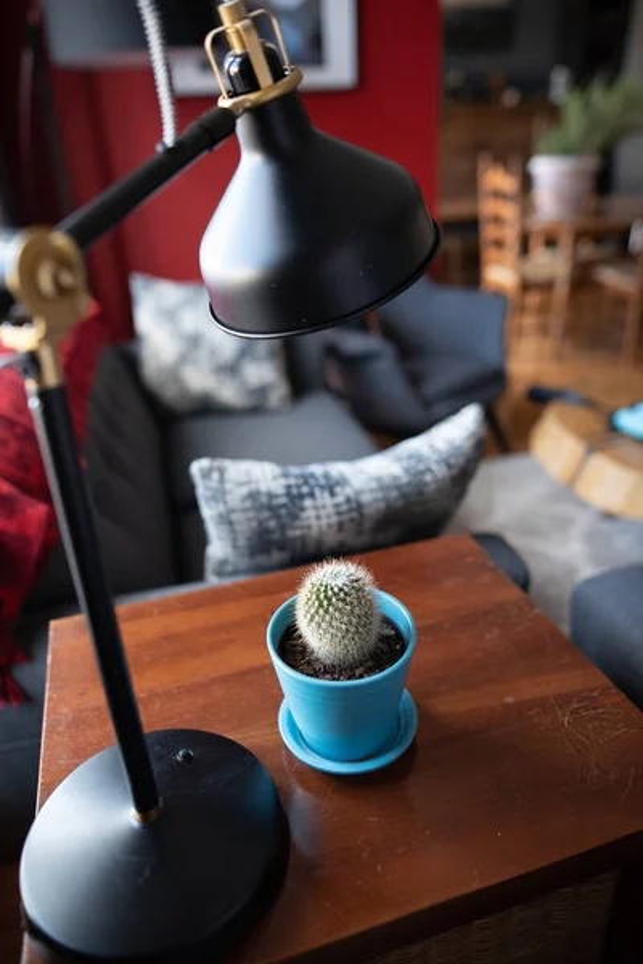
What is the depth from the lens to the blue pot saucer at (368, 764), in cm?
77.2
